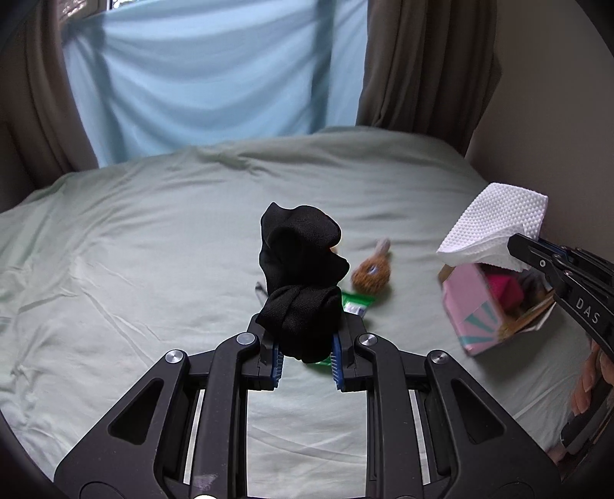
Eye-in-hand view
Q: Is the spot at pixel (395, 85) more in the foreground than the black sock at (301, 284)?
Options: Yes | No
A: No
